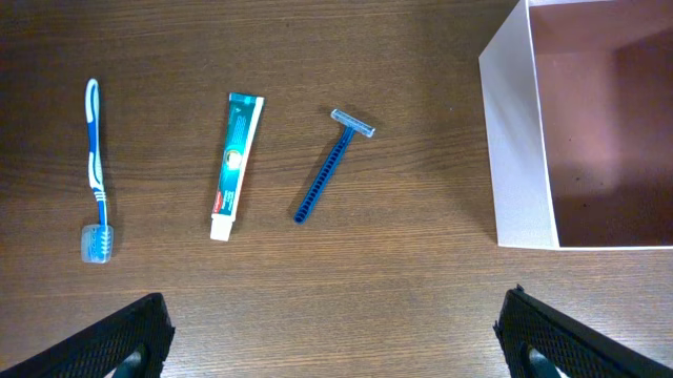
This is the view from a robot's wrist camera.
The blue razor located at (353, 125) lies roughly 0.248 m from the fingertips.
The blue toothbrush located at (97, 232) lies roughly 0.320 m from the fingertips.
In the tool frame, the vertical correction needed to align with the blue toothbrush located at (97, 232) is 0.106 m down.
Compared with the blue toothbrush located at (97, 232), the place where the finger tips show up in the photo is lower.
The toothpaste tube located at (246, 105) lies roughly 0.285 m from the fingertips.
